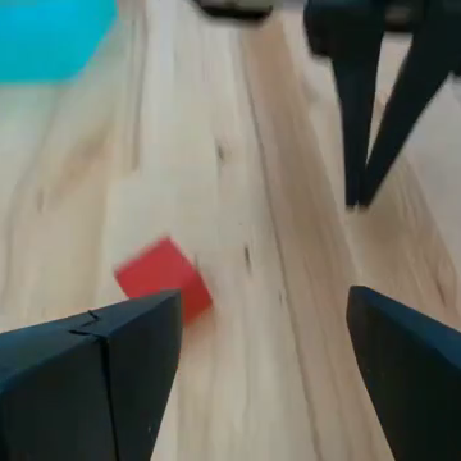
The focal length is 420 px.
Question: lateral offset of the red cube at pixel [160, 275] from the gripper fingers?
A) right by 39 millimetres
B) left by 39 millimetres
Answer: B)

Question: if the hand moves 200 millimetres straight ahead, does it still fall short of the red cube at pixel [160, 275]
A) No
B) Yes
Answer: A)

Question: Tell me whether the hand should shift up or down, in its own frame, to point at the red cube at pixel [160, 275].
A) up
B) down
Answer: B)

